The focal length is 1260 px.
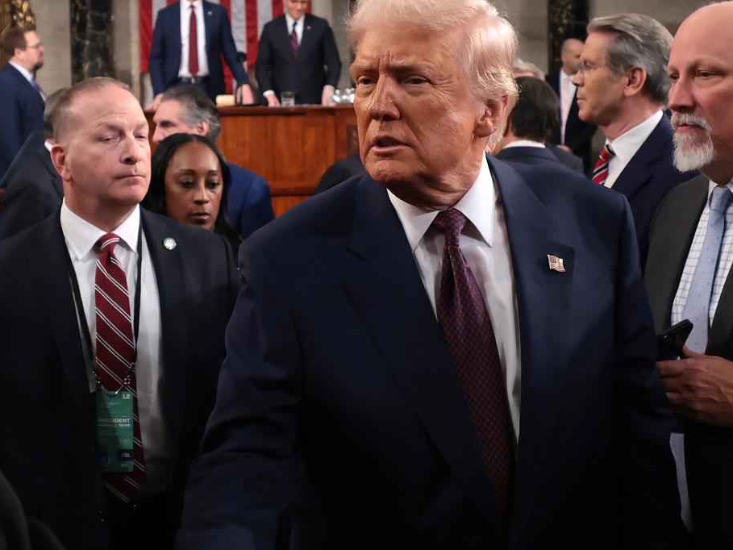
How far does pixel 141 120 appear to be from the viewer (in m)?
3.44

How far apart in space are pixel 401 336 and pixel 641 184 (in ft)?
6.02

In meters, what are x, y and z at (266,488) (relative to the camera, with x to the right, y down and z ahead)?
(-0.16, 0.35, 2.08)

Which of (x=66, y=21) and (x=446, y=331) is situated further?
(x=66, y=21)

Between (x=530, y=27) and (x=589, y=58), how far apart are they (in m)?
9.37

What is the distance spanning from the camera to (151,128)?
856 cm

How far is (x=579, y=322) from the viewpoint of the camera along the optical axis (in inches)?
90.0

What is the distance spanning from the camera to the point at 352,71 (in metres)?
2.37

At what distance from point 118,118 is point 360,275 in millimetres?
1394

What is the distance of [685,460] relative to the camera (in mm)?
2668

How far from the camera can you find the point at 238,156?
28.3 feet

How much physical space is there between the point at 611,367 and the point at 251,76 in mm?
9880

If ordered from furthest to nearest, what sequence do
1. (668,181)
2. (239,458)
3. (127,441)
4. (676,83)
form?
(668,181)
(127,441)
(676,83)
(239,458)

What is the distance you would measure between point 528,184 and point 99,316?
131 centimetres

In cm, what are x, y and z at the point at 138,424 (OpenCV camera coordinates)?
(-58, 38, 320)

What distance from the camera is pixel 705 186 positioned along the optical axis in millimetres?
2768

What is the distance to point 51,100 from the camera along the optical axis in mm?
3845

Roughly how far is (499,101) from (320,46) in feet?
28.5

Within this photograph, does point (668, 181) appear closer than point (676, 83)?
No

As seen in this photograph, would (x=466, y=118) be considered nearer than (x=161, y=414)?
Yes

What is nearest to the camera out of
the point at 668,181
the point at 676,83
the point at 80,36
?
the point at 676,83

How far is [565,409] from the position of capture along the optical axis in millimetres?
2249

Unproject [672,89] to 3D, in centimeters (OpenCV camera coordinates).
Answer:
(64, -39, 267)
